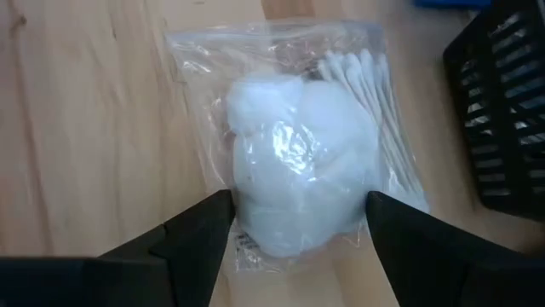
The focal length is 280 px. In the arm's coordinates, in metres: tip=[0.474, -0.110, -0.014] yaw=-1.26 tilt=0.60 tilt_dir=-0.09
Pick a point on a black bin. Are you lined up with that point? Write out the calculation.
Black bin: at (495, 55)
Going straight down, the gripper lands at: (299, 201)
Gap right in the image ≈ 0.087 m
Gap up in the image ≈ 0.065 m
Image right, in the arm's axes = (cos(yaw), sin(yaw)) = (cos(-1.26), sin(-1.26)) = (0.306, -0.952)
Image up, in the arm's axes = (-sin(yaw), cos(yaw)) = (0.952, 0.306)
Move = gap right × image right + gap up × image up = 0.087 × (0.306, -0.952) + 0.065 × (0.952, 0.306) = (0.089, -0.063) m
New position = tip + move = (0.474, -0.110) + (0.089, -0.063) = (0.563, -0.173) m
Distance to move = √(0.089² + (-0.063)²) = 0.109 m
Lined up (within 0.02 m)? 0.109 ≥ 0.02, so no
